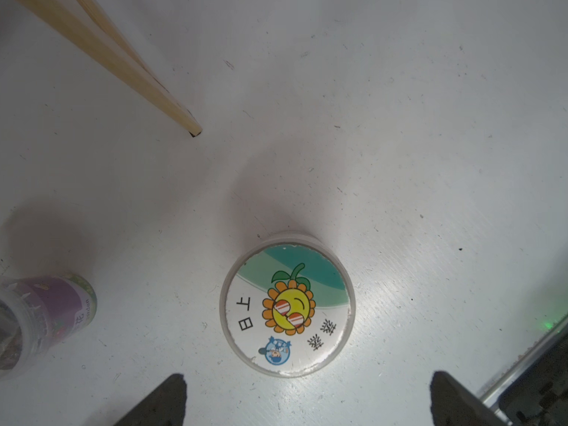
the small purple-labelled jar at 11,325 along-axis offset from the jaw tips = 6.5 centimetres
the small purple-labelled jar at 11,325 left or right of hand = left
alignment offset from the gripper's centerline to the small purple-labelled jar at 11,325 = left: 19.5 centimetres and down: 4.0 centimetres
